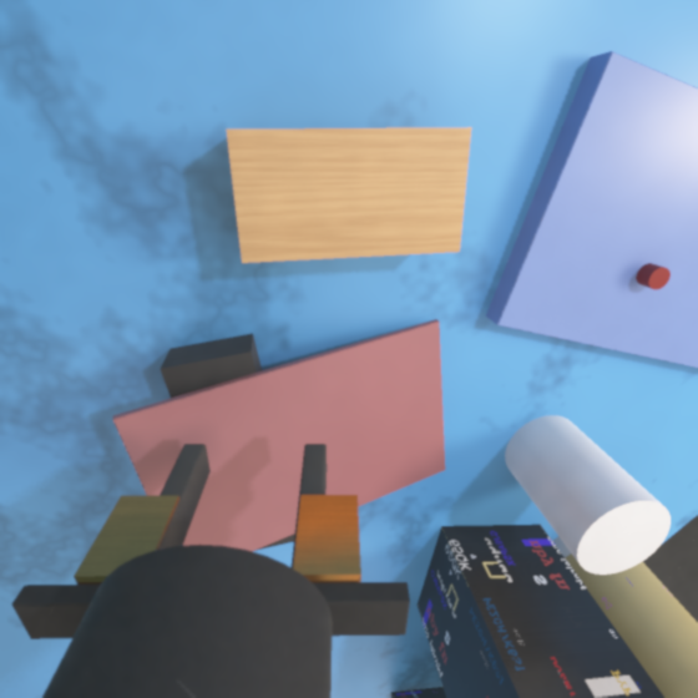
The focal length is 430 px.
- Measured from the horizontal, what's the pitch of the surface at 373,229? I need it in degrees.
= 0
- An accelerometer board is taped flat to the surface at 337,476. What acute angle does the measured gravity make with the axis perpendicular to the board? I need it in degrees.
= 13
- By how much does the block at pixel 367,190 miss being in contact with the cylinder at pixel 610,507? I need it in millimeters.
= 136
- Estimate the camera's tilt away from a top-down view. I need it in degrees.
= 26
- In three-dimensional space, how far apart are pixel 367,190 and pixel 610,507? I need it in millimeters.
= 182
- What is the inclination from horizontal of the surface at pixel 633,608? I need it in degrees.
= 90
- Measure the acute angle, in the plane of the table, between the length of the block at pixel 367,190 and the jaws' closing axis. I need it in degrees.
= 2
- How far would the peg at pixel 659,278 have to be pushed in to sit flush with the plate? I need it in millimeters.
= 8
